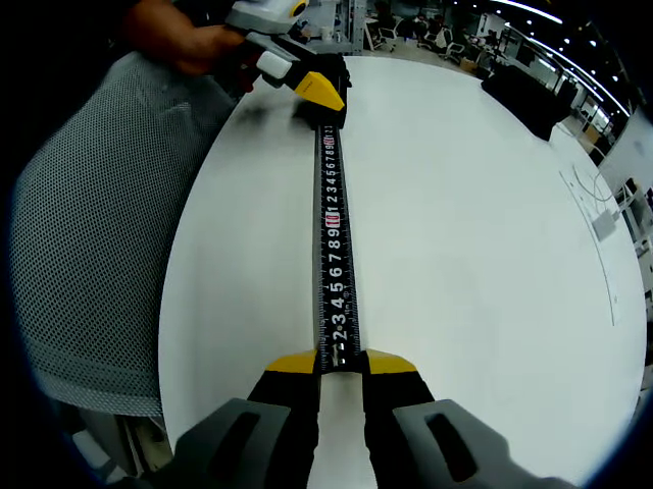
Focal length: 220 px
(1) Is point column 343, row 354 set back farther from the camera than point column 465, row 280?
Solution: no
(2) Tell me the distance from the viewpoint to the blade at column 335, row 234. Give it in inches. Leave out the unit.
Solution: 5.9
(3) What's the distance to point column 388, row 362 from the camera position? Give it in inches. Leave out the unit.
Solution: 3.5
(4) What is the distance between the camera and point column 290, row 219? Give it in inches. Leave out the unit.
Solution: 6.7
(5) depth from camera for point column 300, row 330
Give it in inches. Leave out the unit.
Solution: 5.2
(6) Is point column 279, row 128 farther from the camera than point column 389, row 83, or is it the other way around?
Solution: point column 389, row 83
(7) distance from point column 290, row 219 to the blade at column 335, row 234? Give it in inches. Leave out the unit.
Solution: 1.7
